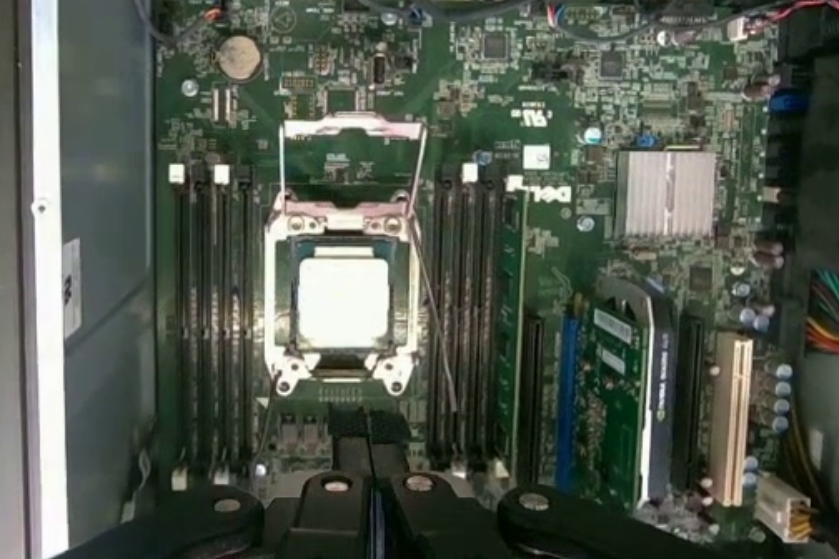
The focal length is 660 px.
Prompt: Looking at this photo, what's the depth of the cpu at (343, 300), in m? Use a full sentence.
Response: From the viewpoint of this photo, the cpu at (343, 300) is 0.319m away.

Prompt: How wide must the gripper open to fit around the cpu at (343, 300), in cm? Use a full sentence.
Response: A gripper closing on the cpu at (343, 300) needs an opening of about 4.4cm.

